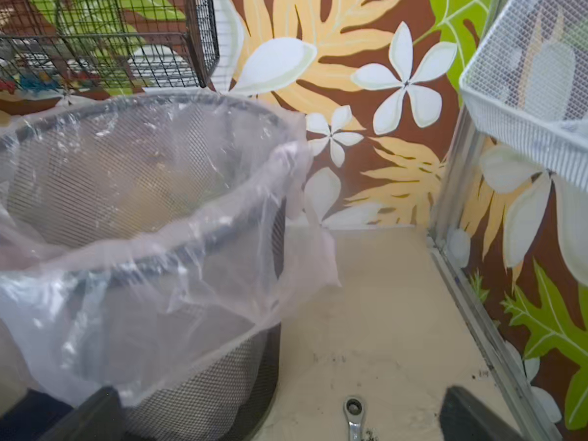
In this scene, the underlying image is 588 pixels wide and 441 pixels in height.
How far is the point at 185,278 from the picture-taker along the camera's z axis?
144 millimetres

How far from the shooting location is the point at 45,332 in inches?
5.01

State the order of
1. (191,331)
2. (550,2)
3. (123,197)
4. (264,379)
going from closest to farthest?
(191,331), (550,2), (123,197), (264,379)

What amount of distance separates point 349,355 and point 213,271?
310 millimetres

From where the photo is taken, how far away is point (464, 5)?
0.44 metres

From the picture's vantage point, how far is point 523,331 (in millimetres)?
440

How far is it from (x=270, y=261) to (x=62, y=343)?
9.8 cm

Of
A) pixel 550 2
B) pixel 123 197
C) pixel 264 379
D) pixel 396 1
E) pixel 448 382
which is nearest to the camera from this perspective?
pixel 550 2

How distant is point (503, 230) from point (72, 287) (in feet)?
1.70

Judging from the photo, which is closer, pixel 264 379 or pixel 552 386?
pixel 264 379

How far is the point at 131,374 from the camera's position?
145 mm

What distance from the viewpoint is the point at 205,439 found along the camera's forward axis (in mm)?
292

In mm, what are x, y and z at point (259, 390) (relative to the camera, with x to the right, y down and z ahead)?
(-38, 169, 351)

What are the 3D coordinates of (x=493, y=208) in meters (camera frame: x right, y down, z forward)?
(0.293, -0.016, 0.501)

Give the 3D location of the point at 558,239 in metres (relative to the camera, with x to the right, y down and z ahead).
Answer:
(0.293, 0.020, 0.379)

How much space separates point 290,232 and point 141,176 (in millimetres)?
210

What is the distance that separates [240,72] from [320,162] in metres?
0.18

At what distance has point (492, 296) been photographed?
0.51 meters

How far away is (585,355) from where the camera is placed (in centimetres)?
34.7

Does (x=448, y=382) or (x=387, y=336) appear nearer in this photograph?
(x=448, y=382)

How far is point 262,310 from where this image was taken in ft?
0.60

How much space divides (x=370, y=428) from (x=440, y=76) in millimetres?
443

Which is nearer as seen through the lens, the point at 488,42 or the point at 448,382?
the point at 488,42
